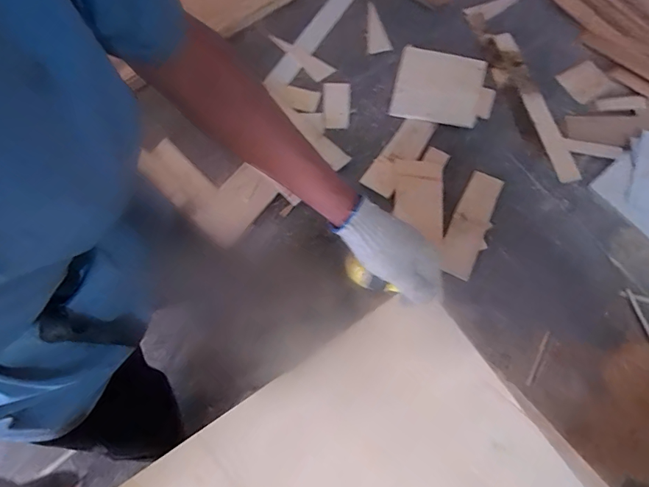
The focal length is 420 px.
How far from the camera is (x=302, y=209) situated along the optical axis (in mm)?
1517

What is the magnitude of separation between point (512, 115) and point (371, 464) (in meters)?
1.572

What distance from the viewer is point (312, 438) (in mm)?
542

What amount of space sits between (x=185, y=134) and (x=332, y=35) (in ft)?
2.734

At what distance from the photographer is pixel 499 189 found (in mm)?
1544

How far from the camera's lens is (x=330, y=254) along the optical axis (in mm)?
1480

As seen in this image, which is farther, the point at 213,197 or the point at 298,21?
the point at 298,21

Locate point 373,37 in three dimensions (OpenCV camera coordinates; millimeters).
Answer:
(216, -908, 1833)

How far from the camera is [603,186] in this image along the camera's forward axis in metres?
1.565

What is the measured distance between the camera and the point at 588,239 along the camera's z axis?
1.515 metres

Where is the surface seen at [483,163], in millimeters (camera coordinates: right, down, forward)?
(614, -309, 1608)

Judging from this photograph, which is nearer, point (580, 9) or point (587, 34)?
point (587, 34)

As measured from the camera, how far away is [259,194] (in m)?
1.543

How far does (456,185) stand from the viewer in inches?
63.16

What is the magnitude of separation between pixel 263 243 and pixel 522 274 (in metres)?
0.932

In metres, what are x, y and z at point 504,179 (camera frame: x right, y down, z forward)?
(0.691, -0.244, 1.595)

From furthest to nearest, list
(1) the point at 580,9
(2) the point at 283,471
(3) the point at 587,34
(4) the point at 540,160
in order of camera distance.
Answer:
(1) the point at 580,9 → (3) the point at 587,34 → (4) the point at 540,160 → (2) the point at 283,471

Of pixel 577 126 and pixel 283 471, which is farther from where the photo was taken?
pixel 577 126

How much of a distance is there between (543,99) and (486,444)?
169.2cm

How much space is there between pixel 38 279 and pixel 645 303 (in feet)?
5.701

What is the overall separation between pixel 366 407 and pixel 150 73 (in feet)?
1.567

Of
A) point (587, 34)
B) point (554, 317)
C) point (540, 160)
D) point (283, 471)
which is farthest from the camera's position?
point (587, 34)

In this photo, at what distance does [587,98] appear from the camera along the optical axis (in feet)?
5.813
